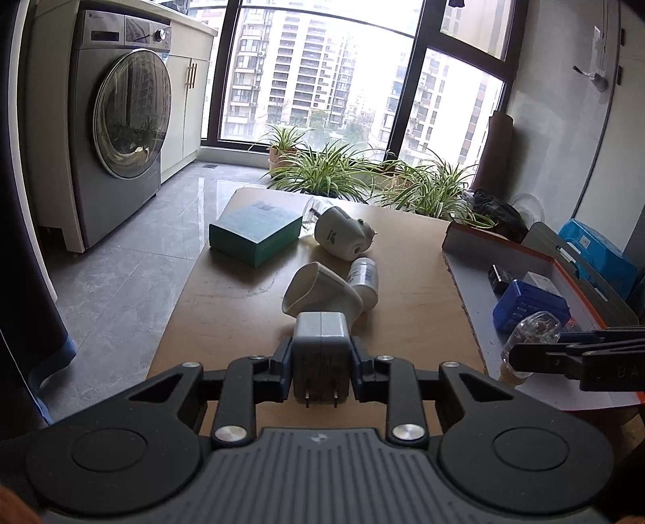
Estimate depth: the surface at x=530, y=169. Measure in centimetres.
=> Maybe 141 cm.
The surface at x=115, y=217 — depth? Measure in centimetres.
=> Close to 92 cm.
What depth would a depth sensor at the camera report for the surface at x=75, y=226? Measure in centimetres.
=> About 73 cm.
Let me know the depth of the surface at x=149, y=161. Measure in centimetres.
=> Depth: 99 cm.
What distance is there between the surface at x=149, y=161 and the surface at x=530, y=169? Measure in centimetres.
=> I get 198 cm.
